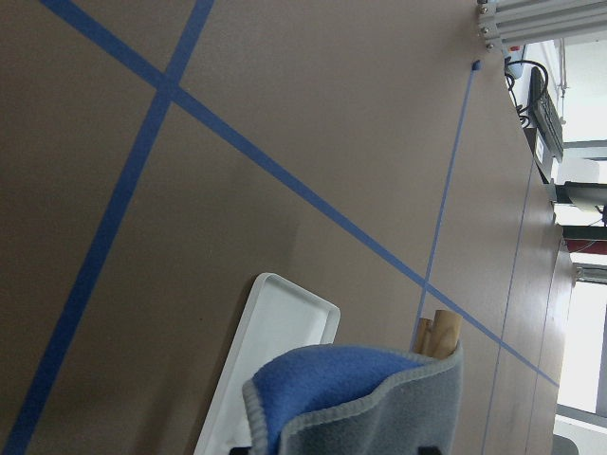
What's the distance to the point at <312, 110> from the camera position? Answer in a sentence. The point at <312, 110> is at a depth of 351 millimeters.
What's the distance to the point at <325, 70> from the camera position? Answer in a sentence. The point at <325, 70> is at a depth of 362 millimeters.
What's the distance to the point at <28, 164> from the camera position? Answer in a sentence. The point at <28, 164> is at a depth of 197 millimeters.
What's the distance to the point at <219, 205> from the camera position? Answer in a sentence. The point at <219, 205> is at a depth of 284 millimeters.
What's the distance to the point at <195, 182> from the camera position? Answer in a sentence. The point at <195, 182> is at a depth of 268 millimeters.
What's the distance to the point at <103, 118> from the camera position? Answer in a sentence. The point at <103, 118> is at a depth of 222 millimeters.
